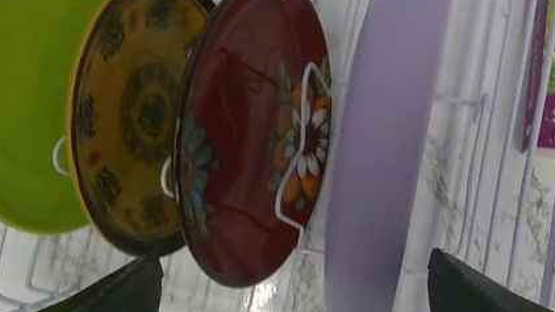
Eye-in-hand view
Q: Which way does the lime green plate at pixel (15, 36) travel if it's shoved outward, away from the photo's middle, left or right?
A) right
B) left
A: B
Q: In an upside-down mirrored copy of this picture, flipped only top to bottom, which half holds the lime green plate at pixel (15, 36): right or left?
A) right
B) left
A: B
